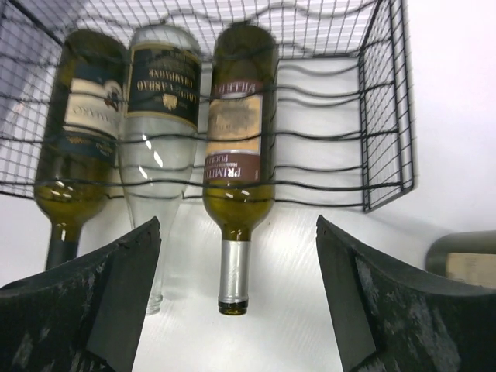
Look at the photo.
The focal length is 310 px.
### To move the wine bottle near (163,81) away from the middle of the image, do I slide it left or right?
left

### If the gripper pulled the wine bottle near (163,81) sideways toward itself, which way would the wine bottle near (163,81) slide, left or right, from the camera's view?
right

